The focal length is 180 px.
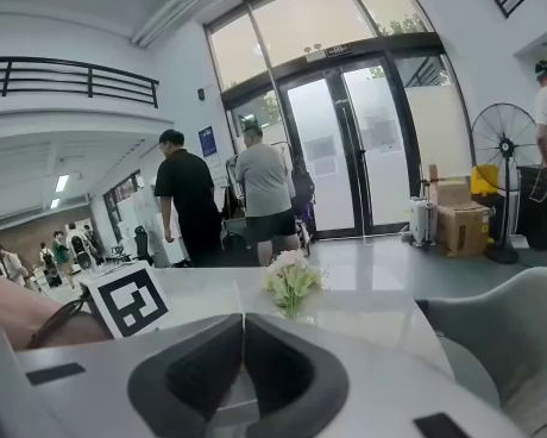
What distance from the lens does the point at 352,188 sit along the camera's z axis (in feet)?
8.17

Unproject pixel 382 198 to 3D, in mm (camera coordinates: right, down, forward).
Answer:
(1522, -293, 2384)

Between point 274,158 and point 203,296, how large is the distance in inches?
62.26

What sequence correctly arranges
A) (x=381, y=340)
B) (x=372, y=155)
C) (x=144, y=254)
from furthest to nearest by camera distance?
(x=144, y=254)
(x=372, y=155)
(x=381, y=340)

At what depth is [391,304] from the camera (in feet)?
1.07

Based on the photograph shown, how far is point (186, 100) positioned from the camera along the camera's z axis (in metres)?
2.63

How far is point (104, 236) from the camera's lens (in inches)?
170.67

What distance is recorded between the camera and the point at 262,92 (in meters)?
2.52

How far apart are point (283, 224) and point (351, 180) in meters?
1.28

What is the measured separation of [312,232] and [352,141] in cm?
142.2

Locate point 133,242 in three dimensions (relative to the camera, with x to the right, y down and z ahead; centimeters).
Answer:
(-336.8, 55.3, 355.0)

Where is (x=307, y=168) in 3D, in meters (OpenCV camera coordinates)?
(0.509, -0.744, 2.637)

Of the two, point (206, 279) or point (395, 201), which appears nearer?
point (206, 279)

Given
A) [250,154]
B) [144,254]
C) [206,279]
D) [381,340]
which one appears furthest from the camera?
[144,254]

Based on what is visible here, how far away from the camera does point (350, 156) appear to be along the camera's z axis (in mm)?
2394

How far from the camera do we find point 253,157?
1.75 meters

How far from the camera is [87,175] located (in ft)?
10.44

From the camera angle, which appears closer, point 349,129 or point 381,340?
point 381,340

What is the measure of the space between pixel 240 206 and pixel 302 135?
1.40 meters

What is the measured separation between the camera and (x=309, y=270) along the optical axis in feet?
1.40

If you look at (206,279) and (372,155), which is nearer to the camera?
(206,279)

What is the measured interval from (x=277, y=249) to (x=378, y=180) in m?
1.67

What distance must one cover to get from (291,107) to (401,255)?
95.04 inches
